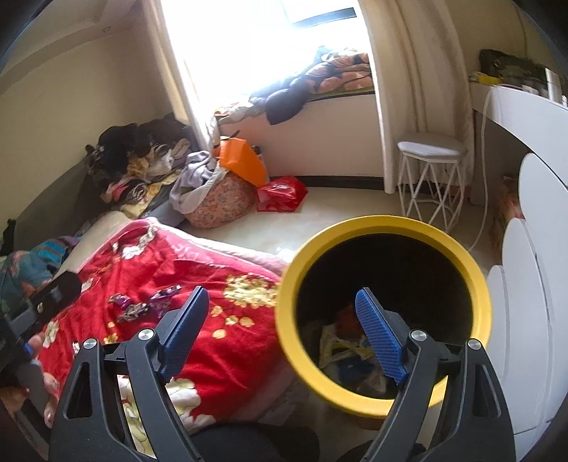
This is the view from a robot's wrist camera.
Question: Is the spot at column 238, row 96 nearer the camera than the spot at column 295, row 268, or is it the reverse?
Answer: the spot at column 295, row 268

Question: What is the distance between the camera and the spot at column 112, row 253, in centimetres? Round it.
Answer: around 60 centimeters

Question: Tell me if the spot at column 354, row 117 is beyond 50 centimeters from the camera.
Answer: yes

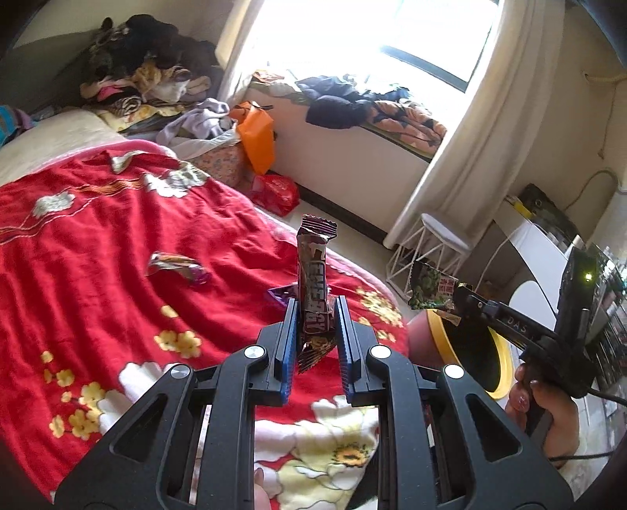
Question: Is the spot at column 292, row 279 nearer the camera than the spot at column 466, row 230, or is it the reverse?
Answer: the spot at column 292, row 279

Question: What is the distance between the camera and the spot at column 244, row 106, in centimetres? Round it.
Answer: around 132 centimeters

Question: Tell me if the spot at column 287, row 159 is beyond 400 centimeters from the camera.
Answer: no

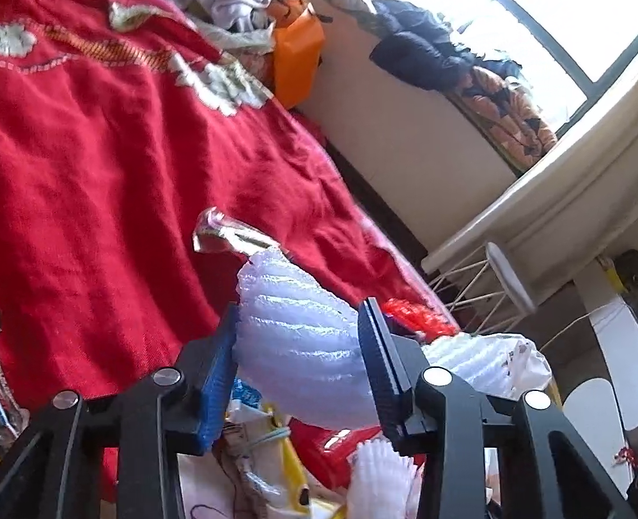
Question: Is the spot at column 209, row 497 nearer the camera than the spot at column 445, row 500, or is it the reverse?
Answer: the spot at column 445, row 500

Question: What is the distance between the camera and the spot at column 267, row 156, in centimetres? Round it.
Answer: around 31 centimeters

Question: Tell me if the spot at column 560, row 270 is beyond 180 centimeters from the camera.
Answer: no

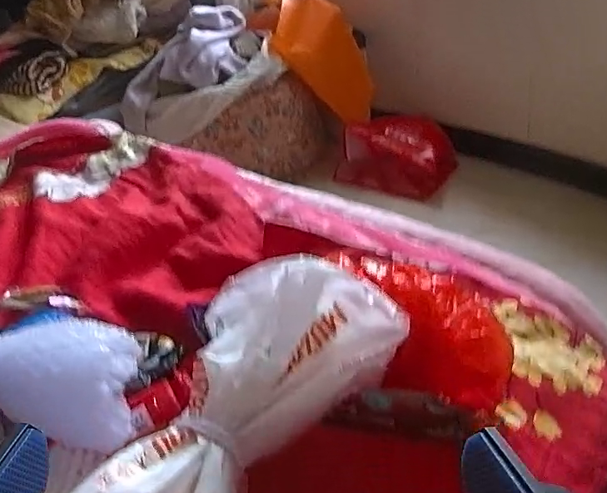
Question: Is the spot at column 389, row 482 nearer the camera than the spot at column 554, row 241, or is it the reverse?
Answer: the spot at column 389, row 482

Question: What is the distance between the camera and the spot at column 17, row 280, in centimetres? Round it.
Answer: around 34 centimeters

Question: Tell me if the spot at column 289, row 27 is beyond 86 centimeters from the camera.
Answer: yes

